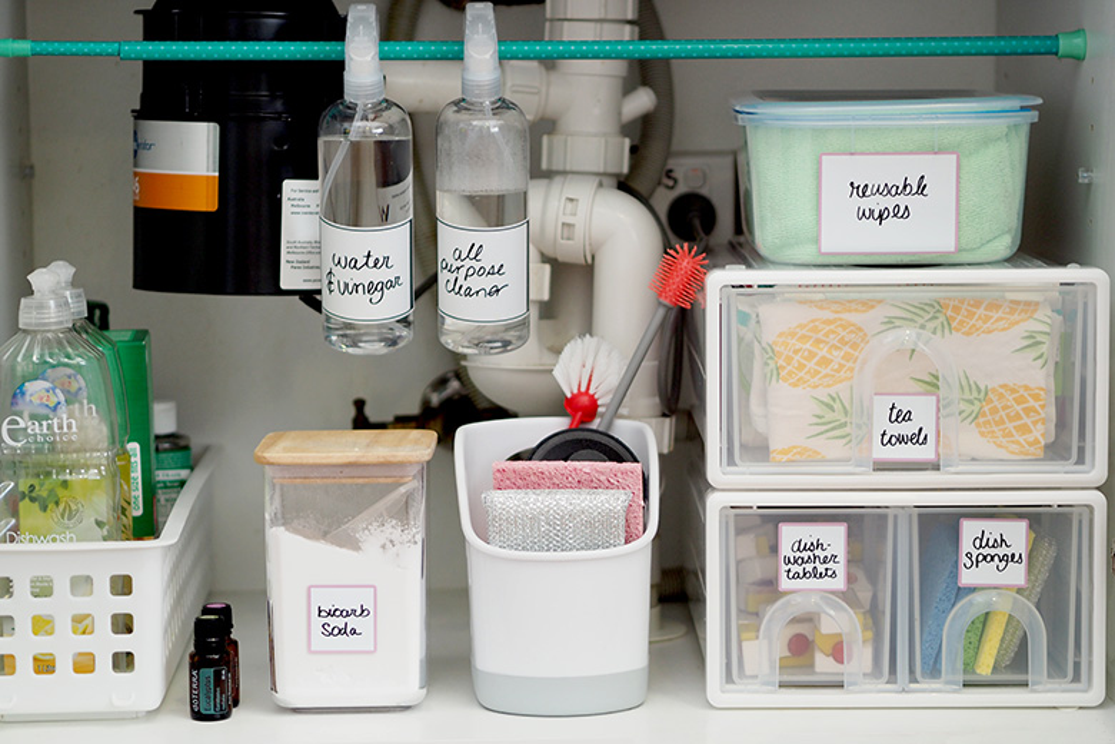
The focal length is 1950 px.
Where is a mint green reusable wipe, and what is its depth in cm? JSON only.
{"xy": [801, 175], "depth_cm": 131.9}
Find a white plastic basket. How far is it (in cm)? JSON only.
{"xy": [555, 594], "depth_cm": 130.3}
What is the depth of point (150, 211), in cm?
138.5
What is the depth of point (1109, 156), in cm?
133.4
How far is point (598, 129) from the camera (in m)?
1.482
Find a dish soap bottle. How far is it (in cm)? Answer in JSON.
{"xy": [119, 395], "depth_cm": 138.3}
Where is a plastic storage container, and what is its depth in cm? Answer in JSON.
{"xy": [908, 377], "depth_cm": 132.2}
